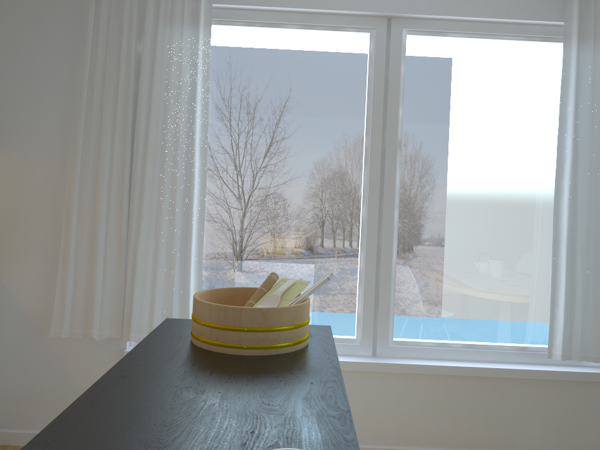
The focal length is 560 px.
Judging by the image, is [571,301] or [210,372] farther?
[571,301]

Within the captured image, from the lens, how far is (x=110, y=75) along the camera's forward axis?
300 cm

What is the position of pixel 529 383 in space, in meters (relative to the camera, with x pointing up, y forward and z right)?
(-0.87, 3.14, 1.26)

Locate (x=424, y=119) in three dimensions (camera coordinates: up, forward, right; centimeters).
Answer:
(61, 317, 71)

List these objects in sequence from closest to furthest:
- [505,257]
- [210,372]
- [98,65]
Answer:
[210,372], [98,65], [505,257]

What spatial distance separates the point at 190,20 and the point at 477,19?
160 cm

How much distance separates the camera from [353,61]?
10.3 feet

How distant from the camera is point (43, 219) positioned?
3.10m

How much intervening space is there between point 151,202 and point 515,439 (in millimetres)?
2360

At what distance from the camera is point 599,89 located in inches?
117

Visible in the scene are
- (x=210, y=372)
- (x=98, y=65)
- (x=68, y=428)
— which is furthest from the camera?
(x=98, y=65)

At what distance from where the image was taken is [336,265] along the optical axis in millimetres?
3206

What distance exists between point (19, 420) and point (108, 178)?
1.40m

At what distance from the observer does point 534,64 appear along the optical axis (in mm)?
3150

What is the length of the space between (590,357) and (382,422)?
45.5 inches

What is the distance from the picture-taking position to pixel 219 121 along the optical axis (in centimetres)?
317

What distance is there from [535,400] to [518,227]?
0.95 meters

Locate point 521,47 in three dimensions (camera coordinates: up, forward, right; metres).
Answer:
(1.02, 3.14, 1.27)

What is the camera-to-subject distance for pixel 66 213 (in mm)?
3029

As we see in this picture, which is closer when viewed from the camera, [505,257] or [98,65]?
[98,65]

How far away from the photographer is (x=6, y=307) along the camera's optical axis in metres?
3.12

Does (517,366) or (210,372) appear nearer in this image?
(210,372)

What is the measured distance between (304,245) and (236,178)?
0.54 metres
